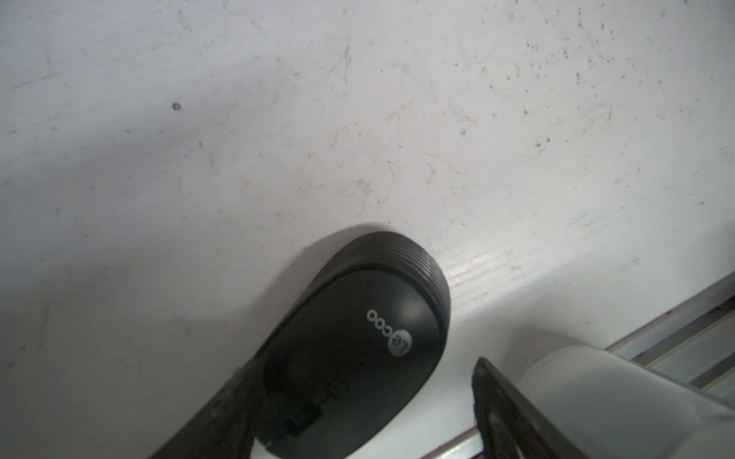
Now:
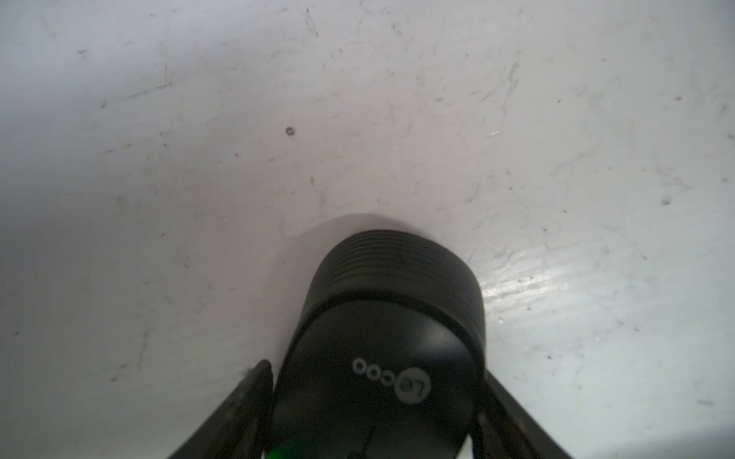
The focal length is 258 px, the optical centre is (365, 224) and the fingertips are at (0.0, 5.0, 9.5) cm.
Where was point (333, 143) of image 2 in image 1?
[215, 113]
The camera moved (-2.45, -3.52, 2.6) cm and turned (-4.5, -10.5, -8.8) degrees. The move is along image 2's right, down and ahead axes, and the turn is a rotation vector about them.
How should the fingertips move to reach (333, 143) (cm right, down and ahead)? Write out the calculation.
Same point in image 1: (215, 113)
Lens distortion: small
Corrected for the turn = (215, 113) rotated by (4.5, 10.5, 8.8) degrees = (287, 80)
Parallax in y = 80 - 143 = -63 px
Pixels from centre = 80 - 224 = -144 px
Depth = (focal length * move down - pixels from centre * move ahead) / parallax = (258 * (-3.52) - (-144) * 2.6) / (-63) = (-908.16 - (-374.4)) / (-63) = -533.76 / (-63) = 8.5 cm
Right of the camera ≈ -1.1 cm
Down from the camera ≈ -2.5 cm
From the fingertips = (right, down, depth) - fingertips = (-1.1, -2.5, 8.5) - (0.0, 5.0, 9.5) = (-1.1, -7.5, -1.0) cm
Between the fingers? no
